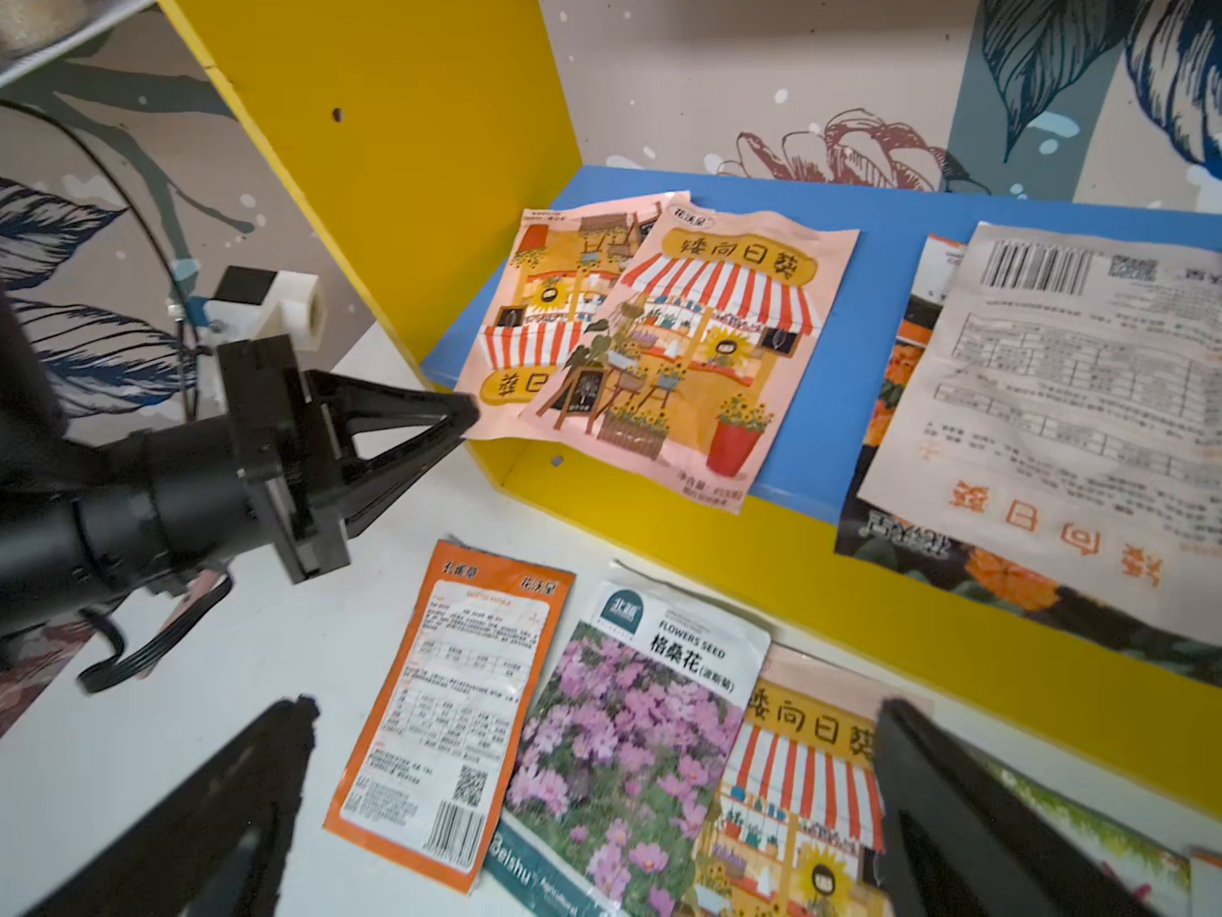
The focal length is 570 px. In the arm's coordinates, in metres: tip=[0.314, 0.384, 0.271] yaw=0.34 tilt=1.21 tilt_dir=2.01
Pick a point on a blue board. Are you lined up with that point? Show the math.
Blue board: at (805, 476)
Spot straight below the gripper: (712, 878)
Gap right in the image ≈ 0.065 m
Gap up in the image ≈ 0.113 m
Image right, in the arm's axes = (cos(yaw), sin(yaw)) = (cos(0.34), sin(0.34)) = (0.943, 0.333)
Image up, in the arm's axes = (-sin(yaw), cos(yaw)) = (-0.333, 0.943)
Move = gap right × image right + gap up × image up = 0.065 × (0.943, 0.333) + 0.113 × (-0.333, 0.943) = (0.024, 0.128) m
Goal = tip + move = (0.314, 0.384) + (0.024, 0.128) = (0.338, 0.512) m
Length of the move = √(0.024² + 0.128²) = 0.130 m
Lined up (within 0.02 m)? 0.130 ≥ 0.02, so no
